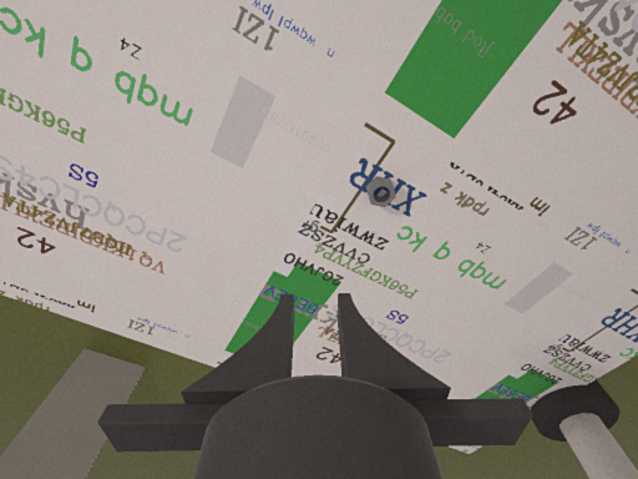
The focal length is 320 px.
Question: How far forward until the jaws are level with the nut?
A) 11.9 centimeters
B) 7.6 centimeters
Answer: A

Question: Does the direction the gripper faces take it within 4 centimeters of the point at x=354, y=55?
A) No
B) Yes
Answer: A

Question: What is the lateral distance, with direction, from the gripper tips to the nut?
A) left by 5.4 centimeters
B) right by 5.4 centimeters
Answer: B

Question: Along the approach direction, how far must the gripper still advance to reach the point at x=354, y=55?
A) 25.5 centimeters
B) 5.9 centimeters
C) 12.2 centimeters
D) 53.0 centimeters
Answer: C

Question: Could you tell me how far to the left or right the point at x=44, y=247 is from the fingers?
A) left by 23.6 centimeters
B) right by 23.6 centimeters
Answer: A

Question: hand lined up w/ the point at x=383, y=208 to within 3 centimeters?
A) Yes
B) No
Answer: B

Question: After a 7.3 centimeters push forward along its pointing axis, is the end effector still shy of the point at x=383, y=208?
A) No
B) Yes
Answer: B

